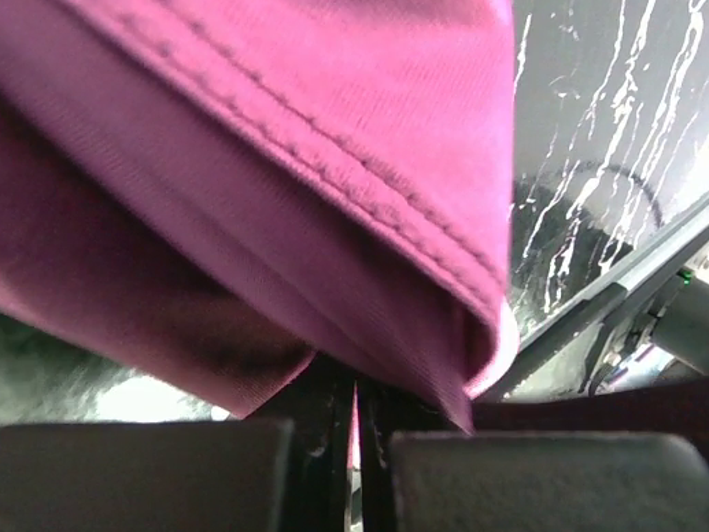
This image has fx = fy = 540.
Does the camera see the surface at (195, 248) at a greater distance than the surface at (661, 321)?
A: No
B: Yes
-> A
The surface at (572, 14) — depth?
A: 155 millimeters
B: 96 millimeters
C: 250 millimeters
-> A
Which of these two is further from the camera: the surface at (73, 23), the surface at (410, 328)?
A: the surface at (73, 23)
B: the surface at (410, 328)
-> B
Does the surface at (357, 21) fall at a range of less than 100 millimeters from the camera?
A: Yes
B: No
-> A
